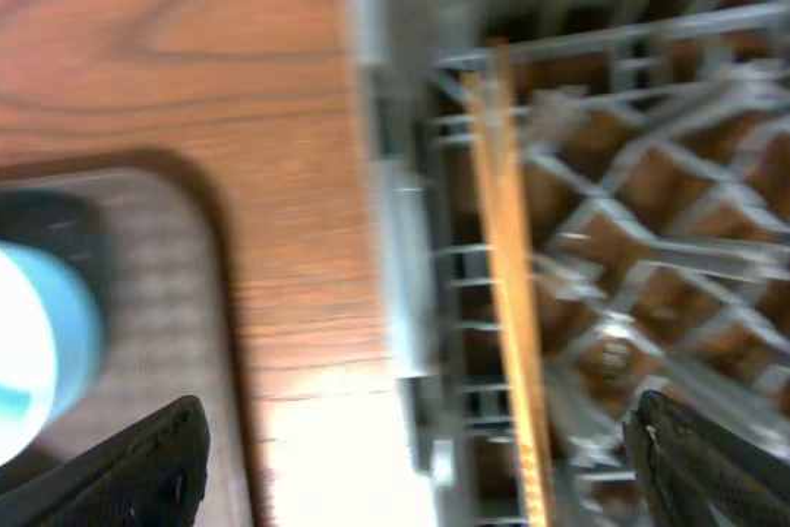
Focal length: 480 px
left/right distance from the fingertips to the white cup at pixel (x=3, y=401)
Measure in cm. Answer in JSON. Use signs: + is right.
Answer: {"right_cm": -23.1}
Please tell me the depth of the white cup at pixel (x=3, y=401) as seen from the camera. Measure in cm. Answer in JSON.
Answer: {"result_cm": 26.5}
